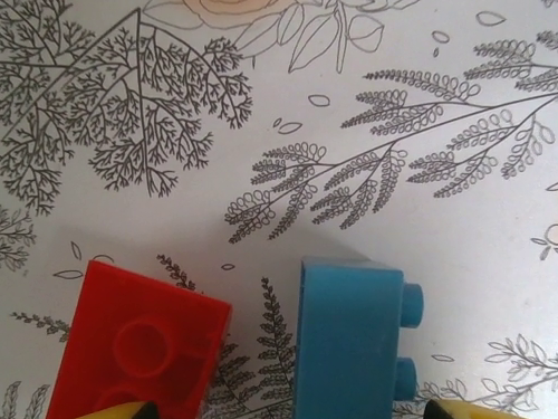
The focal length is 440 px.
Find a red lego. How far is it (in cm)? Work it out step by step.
Position in the image: (141, 361)
Opposite edges: (62, 360), (200, 405)
Size in pixels = √((200 - 62)² + (405 - 360)²) = 145 px
Real size ≈ 3.2 cm
Depth = focal length × real size / size in pixels = 440 × 3.2 / 145 = 9.7 cm
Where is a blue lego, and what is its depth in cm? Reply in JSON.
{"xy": [352, 384], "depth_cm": 9.1}
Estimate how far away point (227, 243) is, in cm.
11.5
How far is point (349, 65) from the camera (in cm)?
11.1
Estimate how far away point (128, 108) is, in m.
0.11
